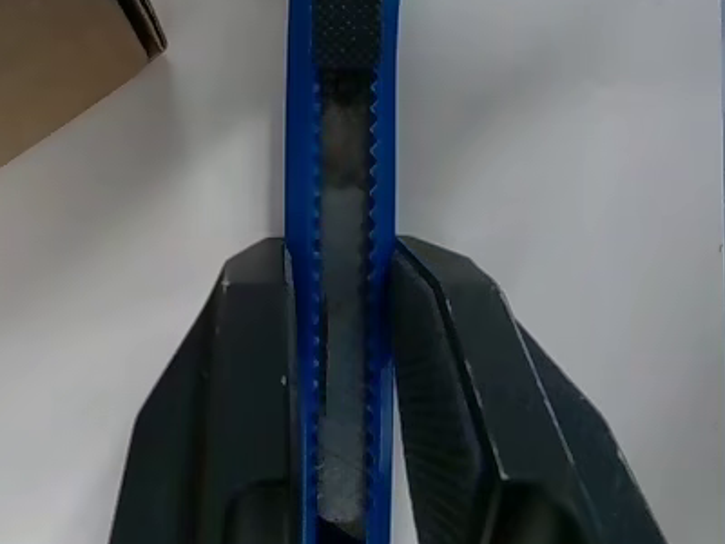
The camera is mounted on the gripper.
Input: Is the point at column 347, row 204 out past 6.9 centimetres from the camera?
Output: Yes.
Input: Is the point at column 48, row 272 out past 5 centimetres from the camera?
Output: Yes.
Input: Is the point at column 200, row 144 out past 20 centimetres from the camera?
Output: No.
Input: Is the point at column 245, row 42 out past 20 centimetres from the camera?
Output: No.
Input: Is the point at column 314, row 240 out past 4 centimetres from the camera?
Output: Yes.
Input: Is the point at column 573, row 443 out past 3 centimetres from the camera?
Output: Yes.
